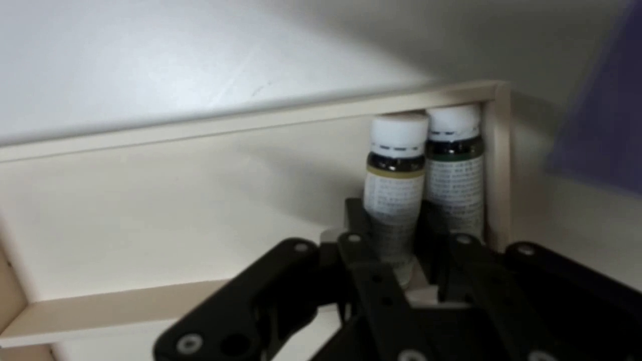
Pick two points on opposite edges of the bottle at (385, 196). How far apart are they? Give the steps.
Real size: about 2.5 cm
Endpoints: (364, 195), (421, 200)
Size in the image = sqrt((421 - 364)^2 + (200 - 195)^2) = 57 px
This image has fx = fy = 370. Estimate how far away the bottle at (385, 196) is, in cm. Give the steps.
Distance = focal length * real size / size in the image = 370 * 2.5 / 57 = 16.2 cm
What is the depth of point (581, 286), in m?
0.10
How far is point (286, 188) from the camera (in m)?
0.18
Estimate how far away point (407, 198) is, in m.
0.16
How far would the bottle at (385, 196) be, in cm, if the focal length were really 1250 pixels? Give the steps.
Distance = focal length * real size / size in the image = 1250 * 2.5 / 57 = 54.8 cm
